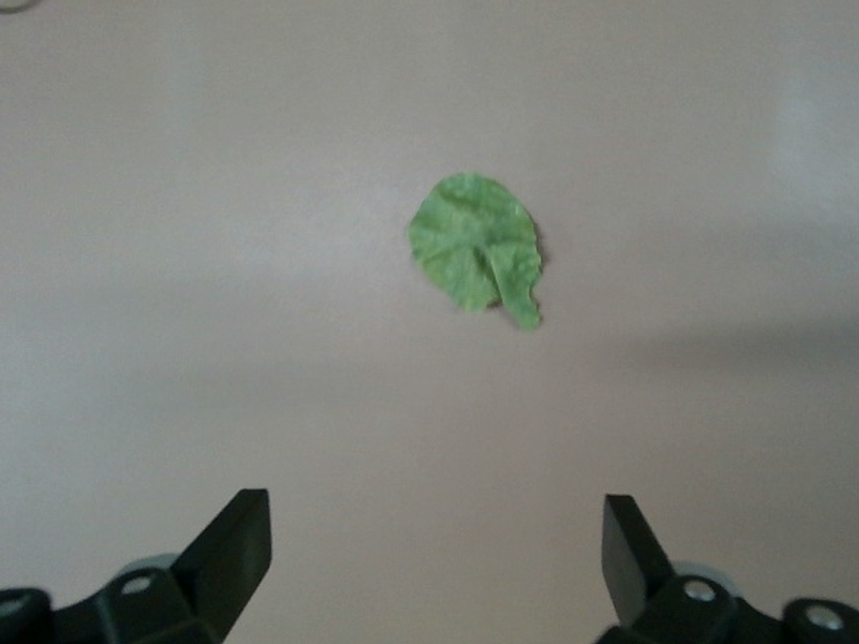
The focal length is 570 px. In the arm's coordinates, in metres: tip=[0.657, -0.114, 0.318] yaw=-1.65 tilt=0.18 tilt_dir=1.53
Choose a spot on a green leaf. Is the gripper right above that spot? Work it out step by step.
Green leaf: pixel (471, 233)
Going straight down, the gripper lands at: (529, 344)
Gap right in the picture ≈ -0.046 m
Gap up in the picture ≈ 0.093 m
Picture right, in the arm's axes = (cos(yaw), sin(yaw)) = (cos(-1.65), sin(-1.65)) = (-0.079, -0.997)
Picture up, in the arm's axes = (-sin(yaw), cos(yaw)) = (0.997, -0.079)
Move = gap right × picture right + gap up × picture up = -0.046 × (-0.079, -0.997) + 0.093 × (0.997, -0.079) = (0.096, 0.039) m
New position = tip + move = (0.657, -0.114) + (0.096, 0.039) = (0.753, -0.075) m
Distance to move = √(0.096² + 0.039²) = 0.104 m
Lined up (within 0.02 m)? 0.104 ≥ 0.02, so no
